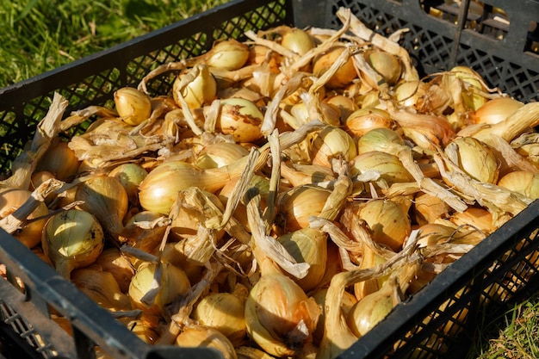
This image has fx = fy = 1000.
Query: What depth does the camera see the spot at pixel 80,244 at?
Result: 0.832m.
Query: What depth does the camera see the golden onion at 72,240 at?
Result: 0.832m.
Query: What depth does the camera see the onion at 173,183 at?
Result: 0.878m.
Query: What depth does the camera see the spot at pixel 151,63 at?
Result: 1.129m.
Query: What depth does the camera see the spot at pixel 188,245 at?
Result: 0.821m.
